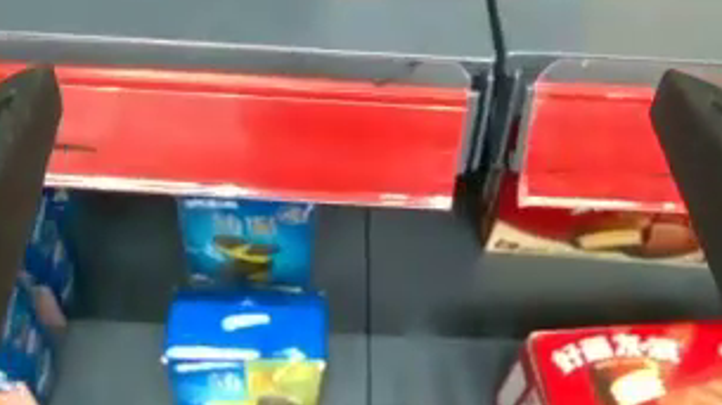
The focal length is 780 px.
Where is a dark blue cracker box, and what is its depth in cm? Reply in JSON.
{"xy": [245, 351], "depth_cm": 46.0}
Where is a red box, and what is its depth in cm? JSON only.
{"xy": [623, 396], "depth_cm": 46.8}
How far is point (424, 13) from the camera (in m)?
0.25
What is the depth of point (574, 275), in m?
0.63
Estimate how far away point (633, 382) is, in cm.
47.2
